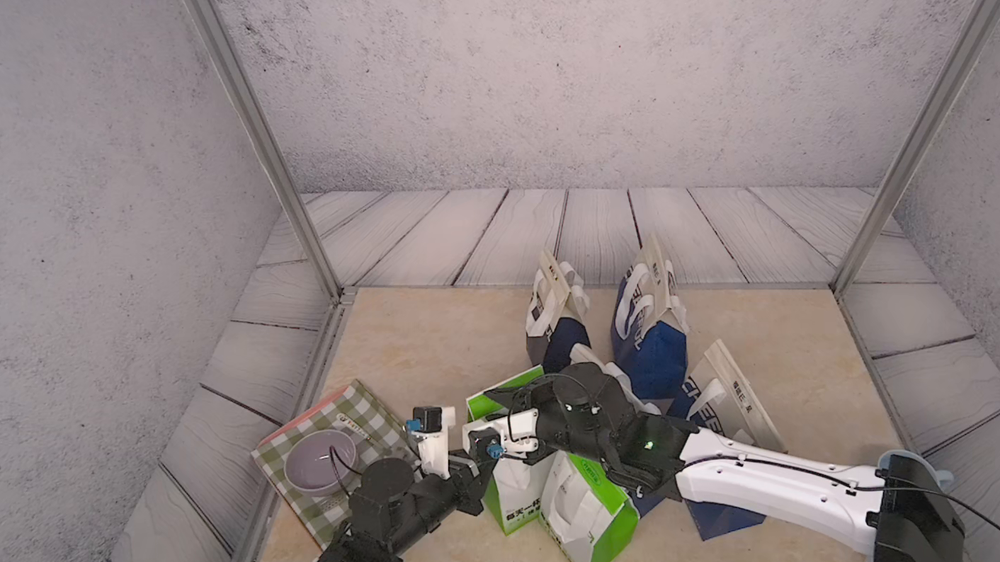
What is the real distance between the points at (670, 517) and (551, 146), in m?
0.701
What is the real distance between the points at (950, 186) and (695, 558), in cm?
76.8
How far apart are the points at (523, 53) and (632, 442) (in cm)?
66.7
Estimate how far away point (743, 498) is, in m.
0.509
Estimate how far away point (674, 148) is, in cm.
101.5
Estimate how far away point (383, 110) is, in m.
0.956
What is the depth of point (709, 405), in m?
0.809
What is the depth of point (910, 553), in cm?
41.2
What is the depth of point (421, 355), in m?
1.121
